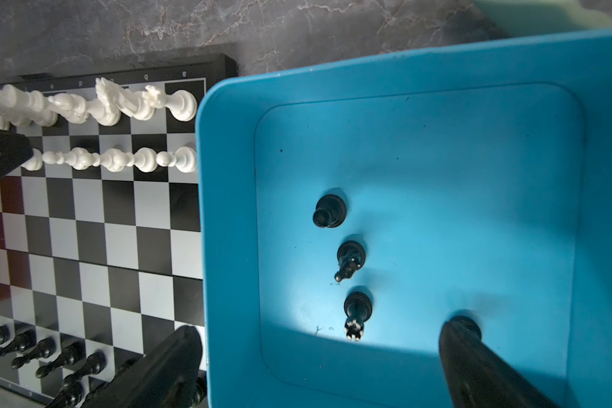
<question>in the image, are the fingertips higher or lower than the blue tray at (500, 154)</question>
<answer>lower</answer>
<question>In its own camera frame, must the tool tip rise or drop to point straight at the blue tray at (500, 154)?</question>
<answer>up</answer>
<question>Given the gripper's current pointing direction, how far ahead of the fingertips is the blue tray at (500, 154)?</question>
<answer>6.6 cm</answer>
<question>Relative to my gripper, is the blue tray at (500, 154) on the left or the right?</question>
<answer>right</answer>
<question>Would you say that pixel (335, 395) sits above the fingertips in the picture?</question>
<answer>no</answer>
